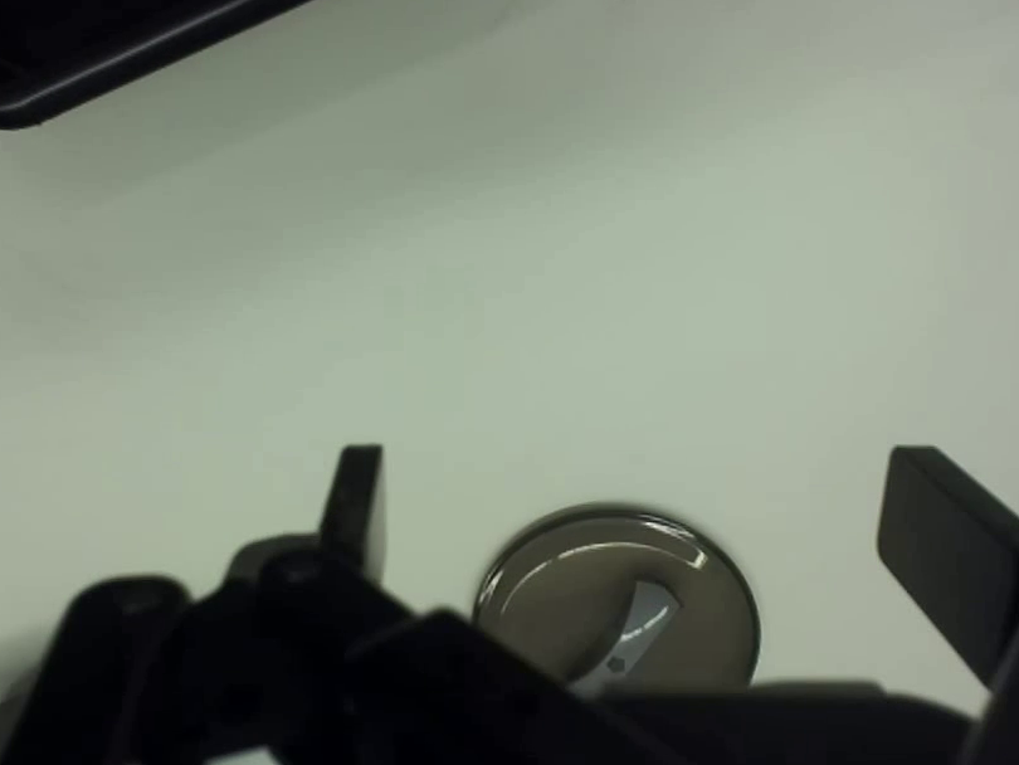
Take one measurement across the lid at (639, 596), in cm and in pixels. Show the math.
Real span ≈ 10.8 cm
Edges: (473, 603), (752, 592)
Apparent span = √((752 - 473)² + (603 - 592)²) = 279 px
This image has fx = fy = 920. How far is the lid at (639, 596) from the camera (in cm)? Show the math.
Distance = focal length × real span / apparent span = 920 × 10.8 / 279 = 35.6 cm
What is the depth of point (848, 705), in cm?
9.5
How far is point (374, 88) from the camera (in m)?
0.316
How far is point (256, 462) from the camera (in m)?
0.364
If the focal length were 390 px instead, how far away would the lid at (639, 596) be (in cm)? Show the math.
Distance = focal length × real span / apparent span = 390 × 10.8 / 279 = 15.1 cm
